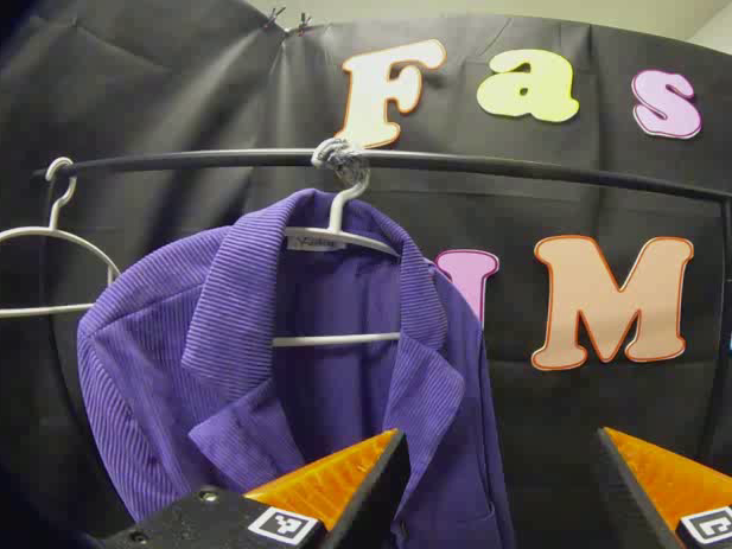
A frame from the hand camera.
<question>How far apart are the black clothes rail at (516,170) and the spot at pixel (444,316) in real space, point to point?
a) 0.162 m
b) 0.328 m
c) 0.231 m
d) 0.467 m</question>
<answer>a) 0.162 m</answer>
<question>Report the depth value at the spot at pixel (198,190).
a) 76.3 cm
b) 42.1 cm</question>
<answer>a) 76.3 cm</answer>
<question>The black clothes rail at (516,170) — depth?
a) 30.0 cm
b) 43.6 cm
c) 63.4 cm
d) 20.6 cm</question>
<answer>a) 30.0 cm</answer>
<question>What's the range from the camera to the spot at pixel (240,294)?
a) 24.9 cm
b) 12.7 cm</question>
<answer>a) 24.9 cm</answer>
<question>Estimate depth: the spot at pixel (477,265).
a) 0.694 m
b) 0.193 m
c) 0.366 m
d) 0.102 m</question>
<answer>a) 0.694 m</answer>
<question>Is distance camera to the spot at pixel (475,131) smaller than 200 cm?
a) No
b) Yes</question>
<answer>b) Yes</answer>
